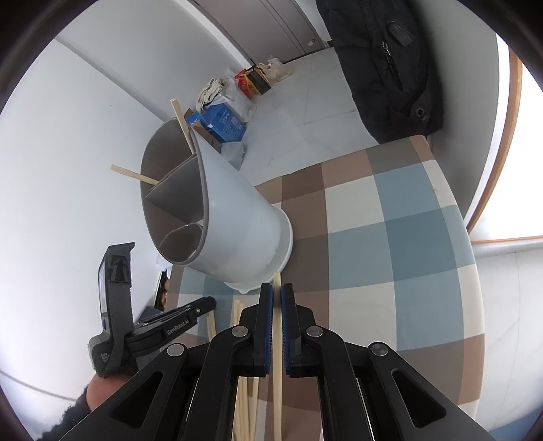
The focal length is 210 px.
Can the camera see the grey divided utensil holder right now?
yes
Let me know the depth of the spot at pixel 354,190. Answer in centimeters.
22.6 cm
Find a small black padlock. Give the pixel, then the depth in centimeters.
small black padlock not found
